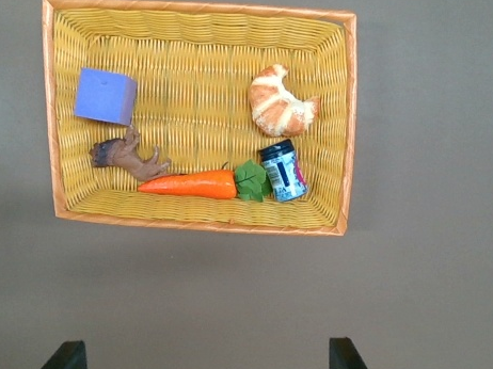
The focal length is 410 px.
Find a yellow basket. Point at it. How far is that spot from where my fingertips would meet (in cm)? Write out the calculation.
Where the fingertips would meet: at (210, 344), depth ≈ 16.4 cm
Yellow basket: at (193, 57), depth ≈ 57.7 cm
Forward = object depth - fingertip depth = 57.7 - 16.4 = 41.3 cm
Right of the fingertips ≈ -5.0 cm
Down from the fingertips ≈ -25.2 cm
Straight-line distance = √(forward² + right² + down²) = √(41.3² + (-5.0)² + (-25.2)²) = 48.6 cm
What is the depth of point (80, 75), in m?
0.527
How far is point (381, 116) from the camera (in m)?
0.588
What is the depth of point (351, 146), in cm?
53.4
